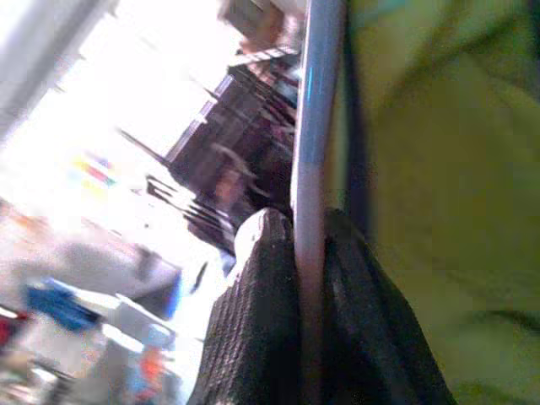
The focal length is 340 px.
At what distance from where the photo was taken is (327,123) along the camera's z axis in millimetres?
70

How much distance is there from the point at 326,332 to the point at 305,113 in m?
0.043

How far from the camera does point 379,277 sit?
6.4 cm

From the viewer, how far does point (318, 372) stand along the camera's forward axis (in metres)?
0.065

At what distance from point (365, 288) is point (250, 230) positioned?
0.027 metres

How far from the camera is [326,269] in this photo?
0.223ft

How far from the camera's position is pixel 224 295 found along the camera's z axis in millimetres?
66

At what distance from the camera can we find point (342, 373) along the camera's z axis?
0.060 m

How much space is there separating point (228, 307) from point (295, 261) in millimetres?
16

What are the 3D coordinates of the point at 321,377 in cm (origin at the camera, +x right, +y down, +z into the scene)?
(1.0, 3.4, 6.4)

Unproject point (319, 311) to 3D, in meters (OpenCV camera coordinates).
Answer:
(0.010, 0.022, 0.066)

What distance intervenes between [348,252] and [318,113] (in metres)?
0.029

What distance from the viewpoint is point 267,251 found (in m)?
0.068

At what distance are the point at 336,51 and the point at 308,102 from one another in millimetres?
11

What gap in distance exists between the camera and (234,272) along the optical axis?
0.068 meters

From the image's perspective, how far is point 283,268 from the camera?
0.065 metres

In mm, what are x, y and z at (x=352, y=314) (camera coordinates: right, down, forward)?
(14, 20, 59)

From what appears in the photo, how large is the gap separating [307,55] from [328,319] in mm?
52
